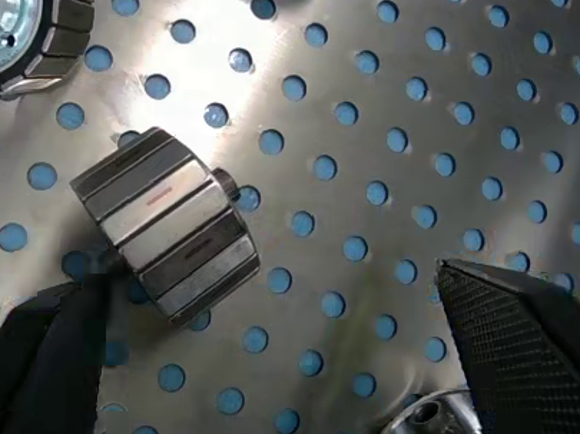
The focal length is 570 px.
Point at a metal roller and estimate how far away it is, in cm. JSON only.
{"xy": [165, 211], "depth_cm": 10.6}
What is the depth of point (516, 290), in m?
0.08
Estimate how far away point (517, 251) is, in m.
0.15
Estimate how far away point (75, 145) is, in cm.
12.7
